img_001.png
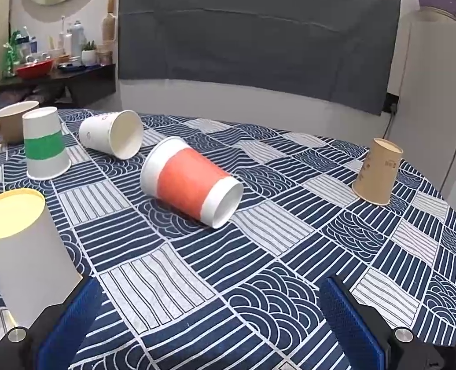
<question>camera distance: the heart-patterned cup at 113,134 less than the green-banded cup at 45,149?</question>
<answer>no</answer>
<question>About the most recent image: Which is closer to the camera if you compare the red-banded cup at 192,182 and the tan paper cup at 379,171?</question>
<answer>red-banded cup</answer>
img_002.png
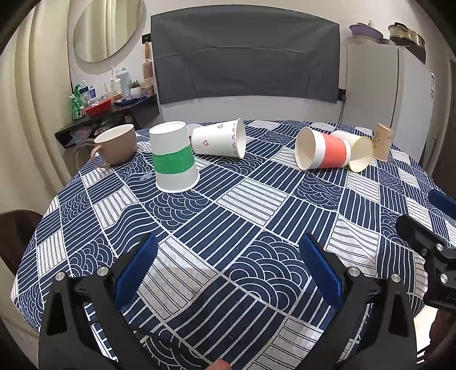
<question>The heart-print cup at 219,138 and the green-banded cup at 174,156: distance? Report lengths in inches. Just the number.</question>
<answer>3.8</answer>
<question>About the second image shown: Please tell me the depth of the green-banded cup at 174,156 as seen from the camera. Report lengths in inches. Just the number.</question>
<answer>8.9</answer>
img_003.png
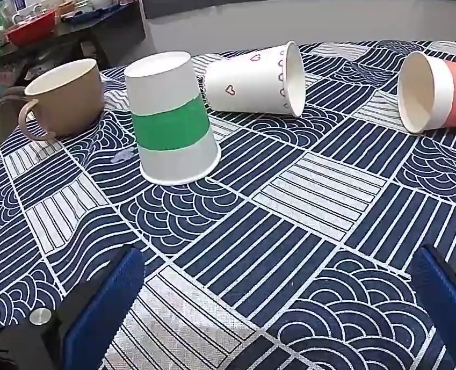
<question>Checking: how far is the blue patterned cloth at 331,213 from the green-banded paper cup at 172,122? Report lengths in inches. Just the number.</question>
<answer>5.1</answer>
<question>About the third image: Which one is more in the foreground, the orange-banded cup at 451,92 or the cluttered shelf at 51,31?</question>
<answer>orange-banded cup</answer>
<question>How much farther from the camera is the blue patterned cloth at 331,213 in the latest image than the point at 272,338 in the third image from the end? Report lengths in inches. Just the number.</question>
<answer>1.6</answer>
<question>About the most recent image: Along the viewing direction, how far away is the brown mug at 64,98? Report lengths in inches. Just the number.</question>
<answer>12.8</answer>
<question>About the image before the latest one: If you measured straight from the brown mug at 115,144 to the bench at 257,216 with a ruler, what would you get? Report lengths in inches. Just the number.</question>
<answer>11.7</answer>
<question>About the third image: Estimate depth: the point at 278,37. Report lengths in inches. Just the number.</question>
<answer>38.3</answer>
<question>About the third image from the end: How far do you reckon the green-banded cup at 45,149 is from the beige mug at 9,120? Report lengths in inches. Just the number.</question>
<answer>7.2</answer>
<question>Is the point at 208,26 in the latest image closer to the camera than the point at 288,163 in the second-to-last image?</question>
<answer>no</answer>
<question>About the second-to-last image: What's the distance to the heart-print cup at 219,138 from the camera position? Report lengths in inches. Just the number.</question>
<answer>11.4</answer>
